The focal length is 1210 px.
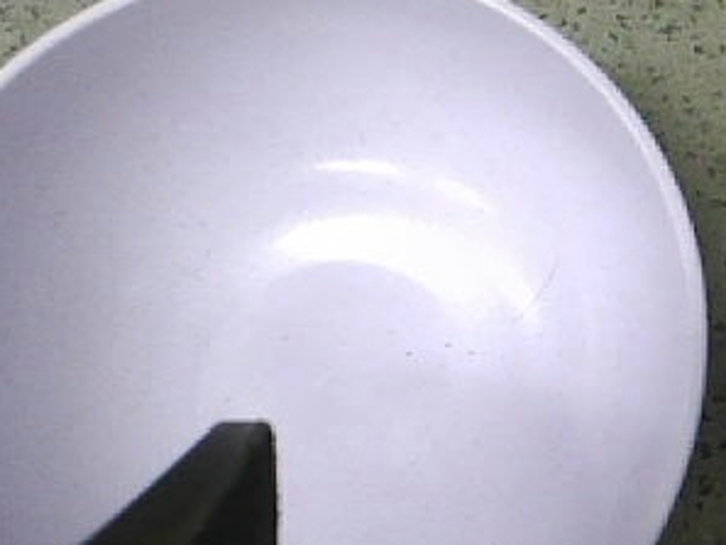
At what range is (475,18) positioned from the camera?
20.8 cm

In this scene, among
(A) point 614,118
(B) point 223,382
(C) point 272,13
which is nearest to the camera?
(A) point 614,118

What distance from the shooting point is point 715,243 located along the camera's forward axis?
24.5cm

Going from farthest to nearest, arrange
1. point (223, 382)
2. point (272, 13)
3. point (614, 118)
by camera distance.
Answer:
point (223, 382), point (272, 13), point (614, 118)

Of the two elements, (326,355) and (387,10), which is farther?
(326,355)

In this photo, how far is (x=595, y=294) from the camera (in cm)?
21.3

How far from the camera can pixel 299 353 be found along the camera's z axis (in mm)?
241

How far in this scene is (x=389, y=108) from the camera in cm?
23.1

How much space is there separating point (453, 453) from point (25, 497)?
0.241 feet

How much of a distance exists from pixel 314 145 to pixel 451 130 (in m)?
0.03

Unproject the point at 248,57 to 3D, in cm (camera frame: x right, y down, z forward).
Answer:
(-2.1, -4.0, 22.6)

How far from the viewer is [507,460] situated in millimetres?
222

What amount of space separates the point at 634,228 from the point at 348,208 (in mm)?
65

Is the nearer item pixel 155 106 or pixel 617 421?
pixel 617 421

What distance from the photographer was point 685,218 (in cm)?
18.7

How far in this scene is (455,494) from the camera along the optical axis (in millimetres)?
225

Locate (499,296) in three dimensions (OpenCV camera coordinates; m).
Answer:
(0.026, 0.005, 0.231)

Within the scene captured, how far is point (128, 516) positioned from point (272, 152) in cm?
14.5

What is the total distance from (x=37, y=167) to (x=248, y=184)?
0.127 feet

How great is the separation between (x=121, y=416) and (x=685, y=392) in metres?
0.11

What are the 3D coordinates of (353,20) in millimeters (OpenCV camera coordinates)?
(-2, -45, 218)

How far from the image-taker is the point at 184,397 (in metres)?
0.24
